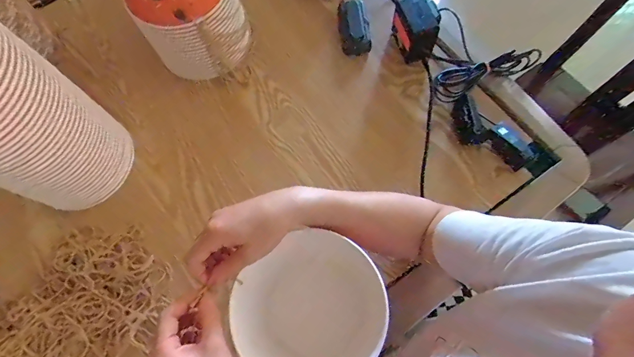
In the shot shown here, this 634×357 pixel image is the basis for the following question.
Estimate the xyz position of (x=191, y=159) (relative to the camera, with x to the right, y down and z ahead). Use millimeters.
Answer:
(-200, -30, 572)

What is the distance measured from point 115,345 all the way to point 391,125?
1.658 ft

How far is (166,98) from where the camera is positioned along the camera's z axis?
61.4 cm

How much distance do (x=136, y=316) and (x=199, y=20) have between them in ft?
1.353

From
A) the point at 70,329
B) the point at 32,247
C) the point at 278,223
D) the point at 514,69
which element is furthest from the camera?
the point at 514,69

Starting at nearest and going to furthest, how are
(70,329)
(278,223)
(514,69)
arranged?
(278,223), (70,329), (514,69)

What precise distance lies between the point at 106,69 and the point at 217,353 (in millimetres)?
553

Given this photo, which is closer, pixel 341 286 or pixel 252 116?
pixel 341 286

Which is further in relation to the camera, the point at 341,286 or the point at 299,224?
the point at 341,286

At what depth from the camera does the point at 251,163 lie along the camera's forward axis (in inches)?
22.39

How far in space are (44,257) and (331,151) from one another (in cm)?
45.4

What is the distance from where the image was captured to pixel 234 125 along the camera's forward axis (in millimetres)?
591

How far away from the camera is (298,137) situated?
57.5 centimetres

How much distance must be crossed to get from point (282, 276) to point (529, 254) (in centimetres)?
29.5

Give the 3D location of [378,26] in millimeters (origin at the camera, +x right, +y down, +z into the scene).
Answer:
(107, -264, 621)

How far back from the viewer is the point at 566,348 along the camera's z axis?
0.800 feet

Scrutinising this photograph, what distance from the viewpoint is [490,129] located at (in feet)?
1.744

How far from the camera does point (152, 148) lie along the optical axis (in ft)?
1.917

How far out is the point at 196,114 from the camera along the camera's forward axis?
60.1 centimetres

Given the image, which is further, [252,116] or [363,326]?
[252,116]

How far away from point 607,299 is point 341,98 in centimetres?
45.6

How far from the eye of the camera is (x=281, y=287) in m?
0.479

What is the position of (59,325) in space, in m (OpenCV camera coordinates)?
(-0.331, 0.189, 0.460)
